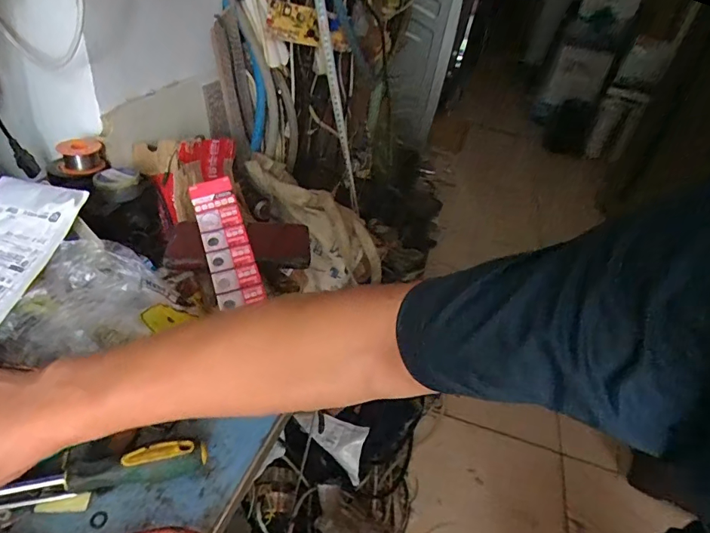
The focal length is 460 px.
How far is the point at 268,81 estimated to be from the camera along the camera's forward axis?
872 millimetres

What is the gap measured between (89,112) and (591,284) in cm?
65.6

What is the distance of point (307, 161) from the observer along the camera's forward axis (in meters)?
1.171

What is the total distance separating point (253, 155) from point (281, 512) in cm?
60.1

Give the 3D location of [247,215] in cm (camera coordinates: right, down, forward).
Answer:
(-17.5, -8.3, 74.0)

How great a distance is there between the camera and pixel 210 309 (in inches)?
18.77

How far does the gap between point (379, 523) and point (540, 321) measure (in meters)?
0.696

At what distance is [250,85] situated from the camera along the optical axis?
0.865 meters

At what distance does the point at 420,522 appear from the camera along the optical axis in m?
0.858

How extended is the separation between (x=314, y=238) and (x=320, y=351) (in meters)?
0.486

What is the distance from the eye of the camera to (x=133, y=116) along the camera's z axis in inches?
27.23

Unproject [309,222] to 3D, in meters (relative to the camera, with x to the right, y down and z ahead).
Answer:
(-0.074, -0.072, 0.750)

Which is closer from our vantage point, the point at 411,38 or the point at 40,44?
the point at 40,44

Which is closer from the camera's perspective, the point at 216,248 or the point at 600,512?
the point at 216,248

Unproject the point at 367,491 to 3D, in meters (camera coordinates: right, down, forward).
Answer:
(0.020, 0.408, 0.847)

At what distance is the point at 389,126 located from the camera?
151.5 cm

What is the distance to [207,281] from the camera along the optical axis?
19.48 inches

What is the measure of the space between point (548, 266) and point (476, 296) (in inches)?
1.63

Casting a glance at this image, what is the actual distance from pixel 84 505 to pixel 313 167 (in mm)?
950

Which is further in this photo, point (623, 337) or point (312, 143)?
point (312, 143)

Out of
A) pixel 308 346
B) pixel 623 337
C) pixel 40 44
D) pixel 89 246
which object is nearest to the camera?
pixel 623 337

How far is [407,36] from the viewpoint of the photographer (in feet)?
5.858

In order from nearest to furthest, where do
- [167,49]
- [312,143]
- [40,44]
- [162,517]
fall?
[162,517] → [40,44] → [167,49] → [312,143]
